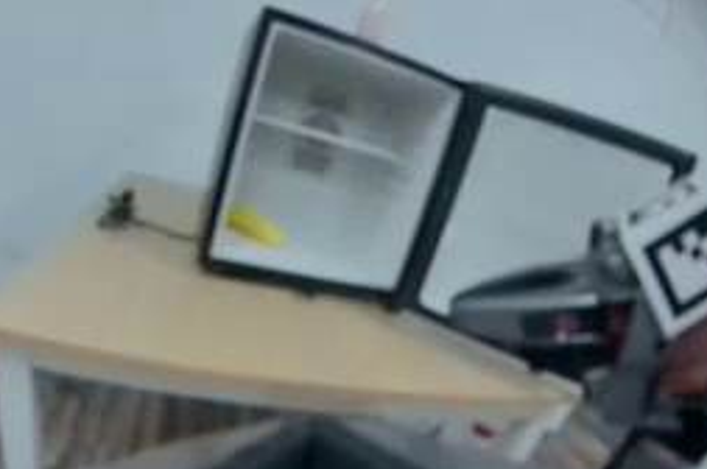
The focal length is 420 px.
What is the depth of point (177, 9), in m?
1.266
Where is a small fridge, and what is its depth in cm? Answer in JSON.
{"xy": [398, 182], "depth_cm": 89.8}
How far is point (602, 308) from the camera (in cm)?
23.4
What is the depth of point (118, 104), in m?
1.306
